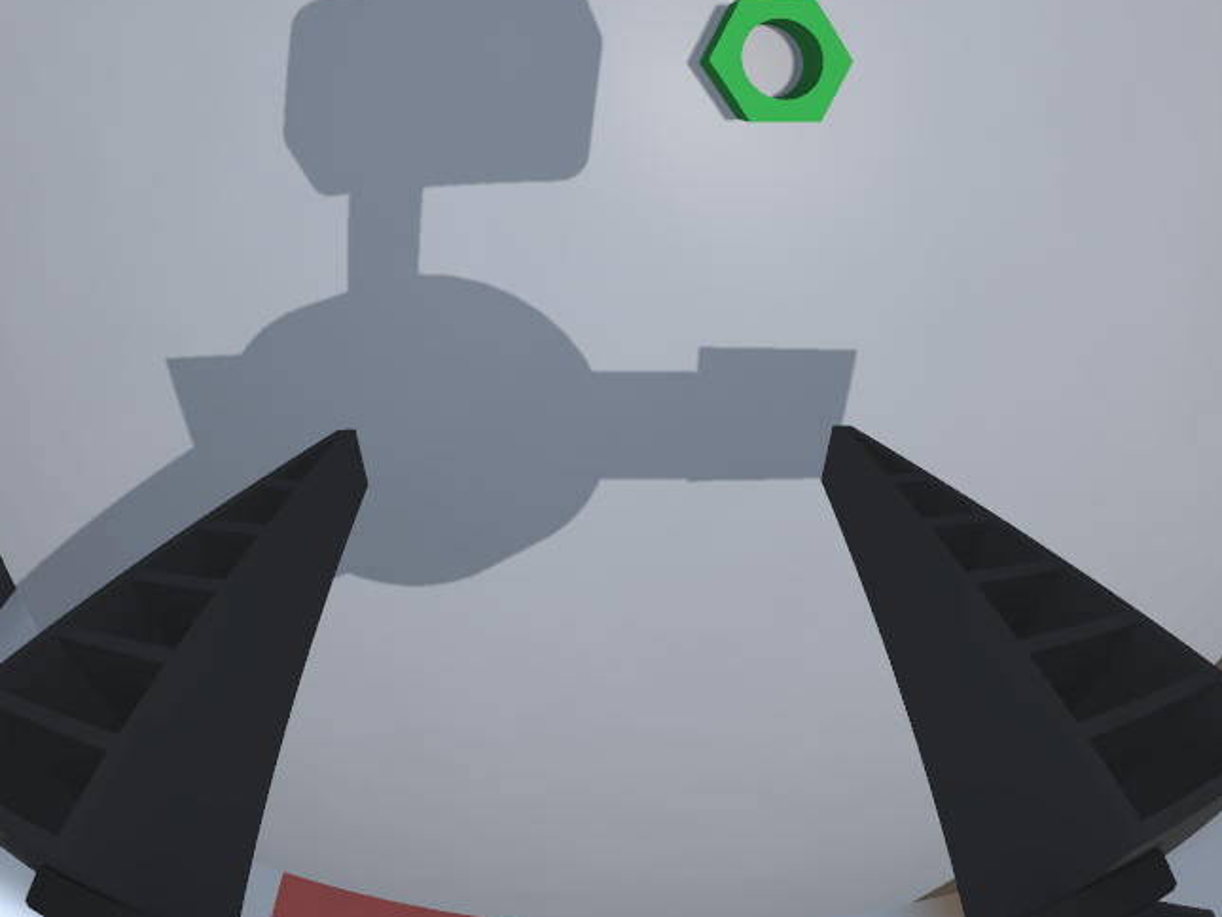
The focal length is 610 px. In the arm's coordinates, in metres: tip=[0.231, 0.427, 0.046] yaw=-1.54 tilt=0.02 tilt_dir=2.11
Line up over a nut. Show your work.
Nut: at (813, 50)
Where the gripper would land: (596, 371)
Offset right in the picture ~ 0.044 m
Offset up in the picture ~ 0.079 m
Picture right, in the arm's axes = (cos(yaw), sin(yaw)) = (cos(-1.54), sin(-1.54)) = (0.031, -1.000)
Picture up, in the arm's axes = (-sin(yaw), cos(yaw)) = (1.000, 0.031)
Move = offset right * picture right + offset up * picture up = 0.044 * (0.031, -1.000) + 0.079 * (1.000, 0.031) = (0.080, -0.042) m
New position = tip + move = (0.231, 0.427) + (0.080, -0.042) = (0.311, 0.385) m
Distance to move = sqrt(0.080**2 + (-0.042)**2) = 0.090 m
Already lined up (within 0.02 m)? 0.090 >= 0.02, so no
